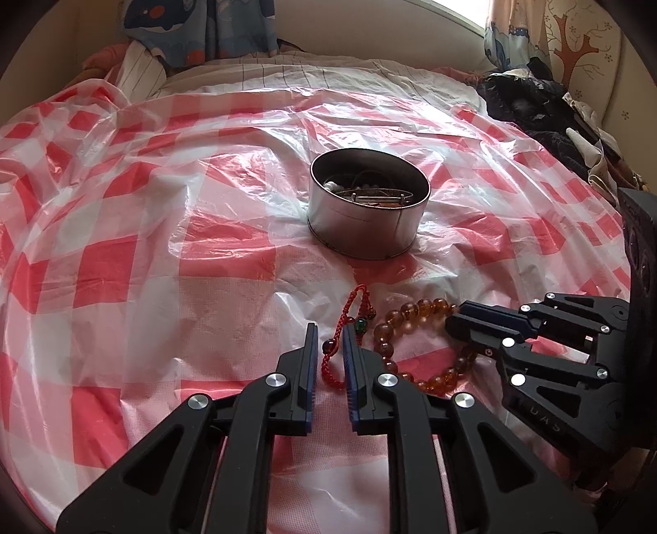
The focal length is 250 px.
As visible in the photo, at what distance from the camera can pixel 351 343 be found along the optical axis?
0.104 metres

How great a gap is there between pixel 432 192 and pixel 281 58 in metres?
0.757

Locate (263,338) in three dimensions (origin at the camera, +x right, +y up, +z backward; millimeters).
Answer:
(-33, -37, -126)

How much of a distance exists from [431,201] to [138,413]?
288 millimetres

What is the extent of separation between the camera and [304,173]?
0.242 m

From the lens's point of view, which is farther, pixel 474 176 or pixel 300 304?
pixel 474 176

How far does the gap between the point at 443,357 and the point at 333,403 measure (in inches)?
2.96

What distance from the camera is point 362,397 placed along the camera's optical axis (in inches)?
2.95

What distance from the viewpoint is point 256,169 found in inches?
8.83

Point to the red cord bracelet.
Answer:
(361, 325)

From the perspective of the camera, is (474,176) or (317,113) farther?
(317,113)

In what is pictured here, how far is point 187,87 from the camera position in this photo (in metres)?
0.464

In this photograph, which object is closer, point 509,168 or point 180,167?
point 180,167

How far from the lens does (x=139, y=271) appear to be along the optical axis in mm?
134

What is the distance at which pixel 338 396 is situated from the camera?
115mm

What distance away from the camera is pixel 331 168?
0.692ft

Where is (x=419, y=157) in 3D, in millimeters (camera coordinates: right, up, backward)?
(122, 142, -290)

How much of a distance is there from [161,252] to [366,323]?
5.06 inches
